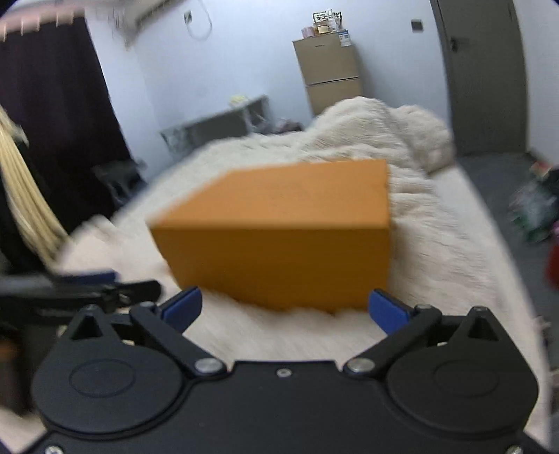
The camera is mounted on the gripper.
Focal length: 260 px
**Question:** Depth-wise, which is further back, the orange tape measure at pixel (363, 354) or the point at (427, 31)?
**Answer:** I can't spot any orange tape measure.

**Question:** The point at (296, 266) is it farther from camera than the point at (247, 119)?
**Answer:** no

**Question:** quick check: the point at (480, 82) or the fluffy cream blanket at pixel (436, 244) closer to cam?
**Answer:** the fluffy cream blanket at pixel (436, 244)

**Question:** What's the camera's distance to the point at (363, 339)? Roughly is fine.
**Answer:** 22 cm

